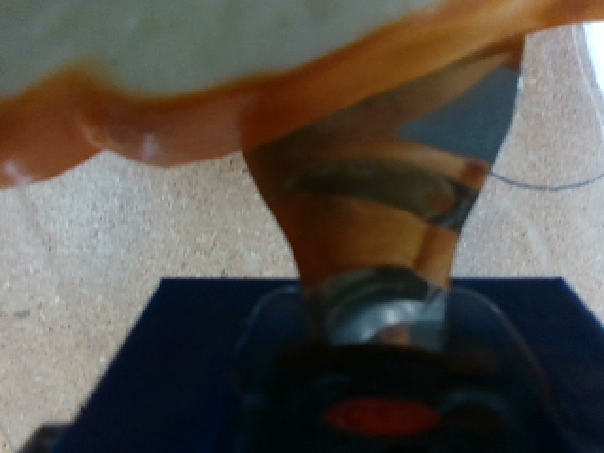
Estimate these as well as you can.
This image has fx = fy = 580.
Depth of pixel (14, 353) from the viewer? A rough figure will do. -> Its depth is about 26 centimeters.
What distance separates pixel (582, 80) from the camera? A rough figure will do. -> Around 26 centimeters.
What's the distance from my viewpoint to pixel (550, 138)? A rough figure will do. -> The depth is 26 centimeters.
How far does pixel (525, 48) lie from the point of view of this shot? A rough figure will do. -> The depth is 26 centimeters.
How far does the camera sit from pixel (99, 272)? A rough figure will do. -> About 26 centimeters.
